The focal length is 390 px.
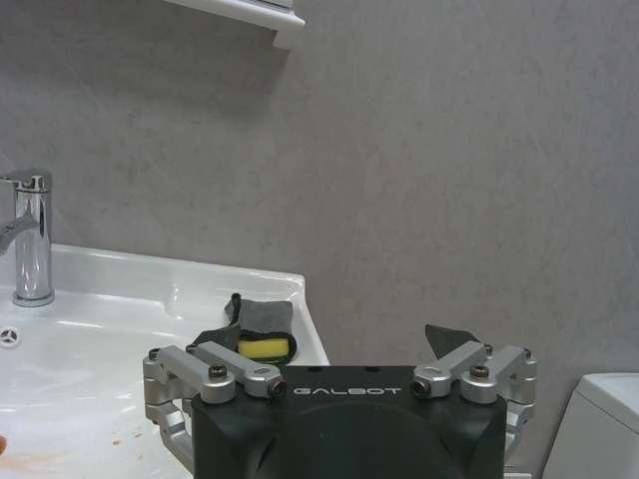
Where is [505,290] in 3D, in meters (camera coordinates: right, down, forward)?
(0.398, 0.100, 0.801)

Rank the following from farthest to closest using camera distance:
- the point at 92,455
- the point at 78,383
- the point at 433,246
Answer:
the point at 433,246 → the point at 78,383 → the point at 92,455

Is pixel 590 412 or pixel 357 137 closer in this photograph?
pixel 357 137

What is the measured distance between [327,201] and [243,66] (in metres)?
0.257

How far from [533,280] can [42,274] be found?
2.916 ft

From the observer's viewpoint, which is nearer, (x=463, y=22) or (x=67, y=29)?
(x=67, y=29)

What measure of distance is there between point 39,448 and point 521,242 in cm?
85.4

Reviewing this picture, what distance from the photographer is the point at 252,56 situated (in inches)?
23.77

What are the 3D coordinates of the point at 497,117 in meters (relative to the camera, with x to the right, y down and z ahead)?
(0.337, -0.230, 0.706)

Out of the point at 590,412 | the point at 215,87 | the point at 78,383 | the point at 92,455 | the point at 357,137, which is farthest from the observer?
the point at 590,412

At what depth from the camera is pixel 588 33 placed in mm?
700

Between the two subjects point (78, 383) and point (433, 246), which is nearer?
point (78, 383)

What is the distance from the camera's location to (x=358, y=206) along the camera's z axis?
69.8 cm

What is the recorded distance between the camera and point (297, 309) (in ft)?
2.041

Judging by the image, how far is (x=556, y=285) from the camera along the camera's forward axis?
2.698 ft

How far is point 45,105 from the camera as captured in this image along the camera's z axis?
1.863 feet

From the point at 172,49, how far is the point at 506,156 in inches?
23.99

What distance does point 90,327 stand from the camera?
0.539 m

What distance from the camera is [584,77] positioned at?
72.0 centimetres

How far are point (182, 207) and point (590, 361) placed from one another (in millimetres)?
955

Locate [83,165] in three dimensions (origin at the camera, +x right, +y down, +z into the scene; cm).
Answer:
(-35.6, -12.1, 59.7)

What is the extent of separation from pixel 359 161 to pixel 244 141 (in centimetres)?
20.0

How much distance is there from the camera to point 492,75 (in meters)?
0.685
